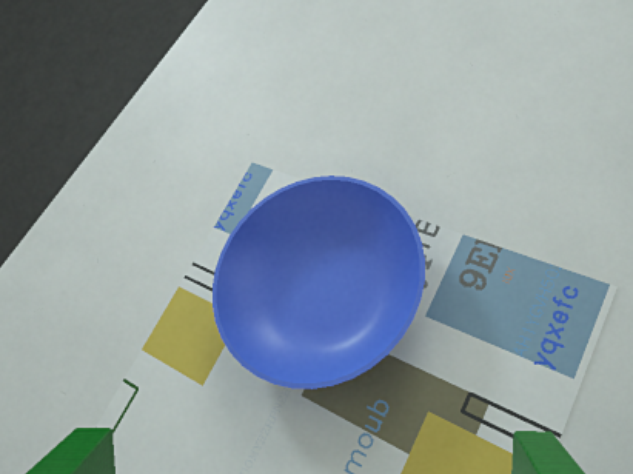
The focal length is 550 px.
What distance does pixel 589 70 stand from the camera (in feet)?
1.176

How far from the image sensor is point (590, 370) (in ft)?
0.943

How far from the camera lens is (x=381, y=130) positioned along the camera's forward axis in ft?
1.294

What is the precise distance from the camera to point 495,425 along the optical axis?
11.48 inches

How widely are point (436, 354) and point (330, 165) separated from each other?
15.6cm

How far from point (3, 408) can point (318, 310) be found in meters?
0.245

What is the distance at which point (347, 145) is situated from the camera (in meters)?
0.399

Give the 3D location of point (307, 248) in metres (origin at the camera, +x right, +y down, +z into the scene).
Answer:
(-0.006, 0.008, 0.370)

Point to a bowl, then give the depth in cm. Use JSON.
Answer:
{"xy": [318, 282], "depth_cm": 35.7}

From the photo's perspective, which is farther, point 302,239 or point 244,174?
point 244,174

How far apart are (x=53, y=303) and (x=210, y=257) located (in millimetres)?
134

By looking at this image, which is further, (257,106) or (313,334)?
(257,106)

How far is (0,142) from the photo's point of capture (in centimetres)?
180.9

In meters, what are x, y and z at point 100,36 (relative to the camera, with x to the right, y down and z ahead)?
(-0.711, -0.665, 1.865)

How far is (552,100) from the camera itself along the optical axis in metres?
0.358

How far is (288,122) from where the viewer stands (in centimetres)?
42.6

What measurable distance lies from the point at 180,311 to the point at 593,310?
264 mm

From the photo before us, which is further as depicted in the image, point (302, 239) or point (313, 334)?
point (302, 239)
